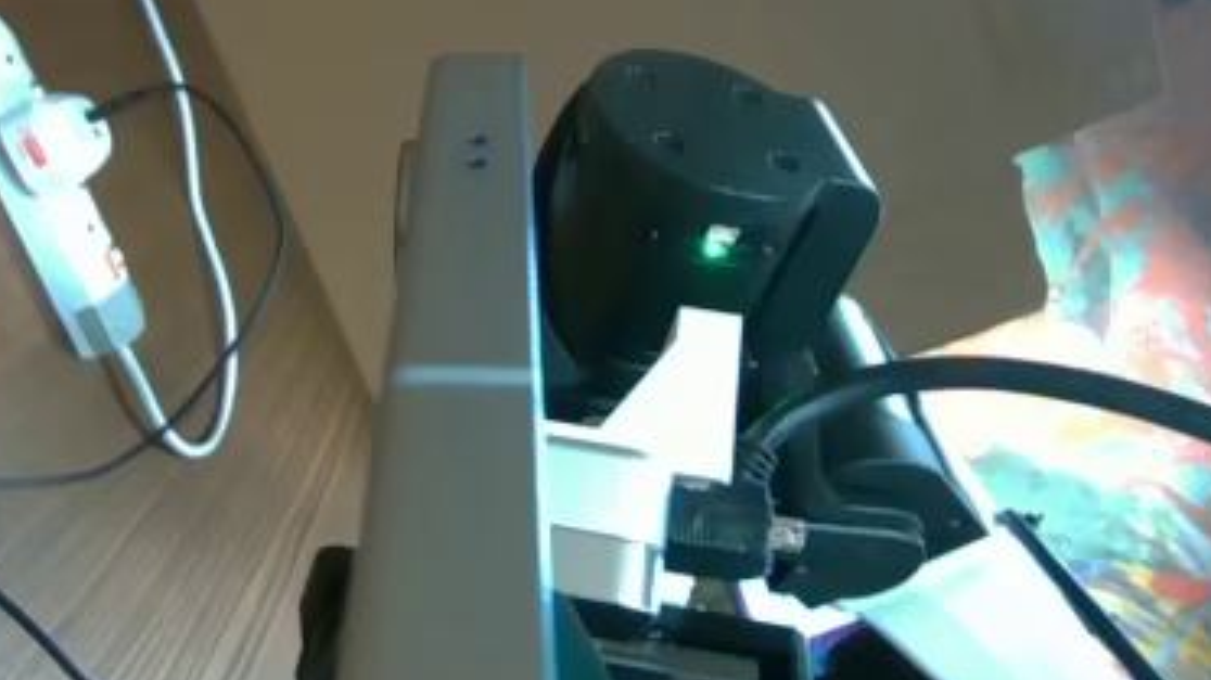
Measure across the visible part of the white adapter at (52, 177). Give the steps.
True size: about 6.7 cm
Endpoints: (0, 204), (108, 150)
Size in pixels = sqrt((108 - 0)^2 + (204 - 150)^2) = 121 px
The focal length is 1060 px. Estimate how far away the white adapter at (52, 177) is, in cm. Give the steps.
Depth = focal length * true size / size in pixels = 1060 * 6.7 / 121 = 58.7 cm
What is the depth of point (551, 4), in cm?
93.0
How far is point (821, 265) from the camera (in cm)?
23.7
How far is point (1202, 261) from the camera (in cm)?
240.9
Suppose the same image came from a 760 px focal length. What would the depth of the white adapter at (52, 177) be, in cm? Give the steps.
Depth = focal length * true size / size in pixels = 760 * 6.7 / 121 = 42.1 cm
